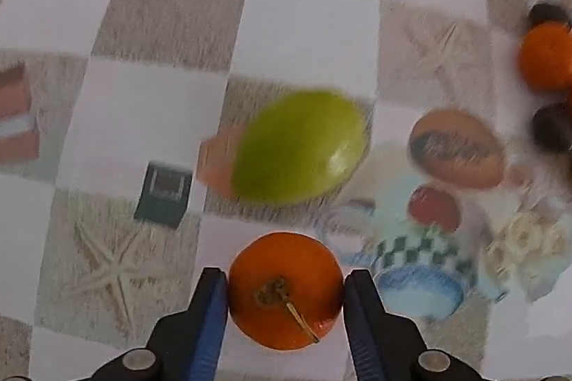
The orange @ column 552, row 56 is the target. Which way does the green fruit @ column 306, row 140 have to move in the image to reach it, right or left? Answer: Right.
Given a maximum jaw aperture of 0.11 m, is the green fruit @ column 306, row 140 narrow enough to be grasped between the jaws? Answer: Yep.
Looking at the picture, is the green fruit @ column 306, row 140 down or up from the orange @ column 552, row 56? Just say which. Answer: Down.
